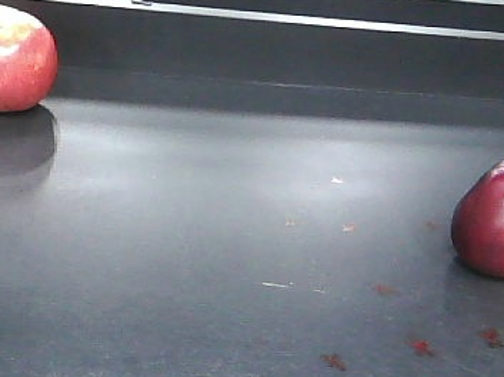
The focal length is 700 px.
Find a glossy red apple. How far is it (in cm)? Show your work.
Position in the image: (0, 59)
Opposite edges: (0, 4), (0, 112)
Size in the image = 112 − 4 = 108 px
True size ≈ 9.8 cm
Depth = focal length × true size ÷ size in the image = 700 × 9.8 ÷ 108 = 63.5 cm
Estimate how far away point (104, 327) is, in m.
0.46
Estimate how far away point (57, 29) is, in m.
0.76
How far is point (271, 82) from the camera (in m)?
0.81
